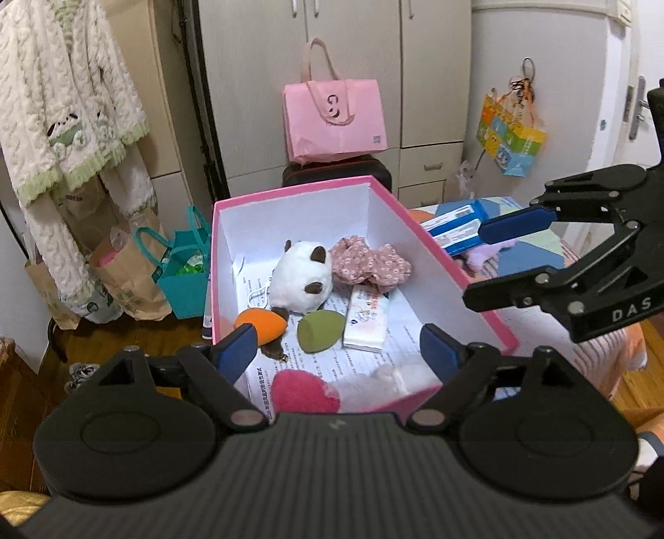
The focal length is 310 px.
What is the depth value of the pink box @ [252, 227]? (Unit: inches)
15.4
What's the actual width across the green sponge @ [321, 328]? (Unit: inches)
2.1
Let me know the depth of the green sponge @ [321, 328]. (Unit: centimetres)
30.8
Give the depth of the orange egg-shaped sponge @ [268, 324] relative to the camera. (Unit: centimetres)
30.4
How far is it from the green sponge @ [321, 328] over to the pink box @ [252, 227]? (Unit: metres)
0.166
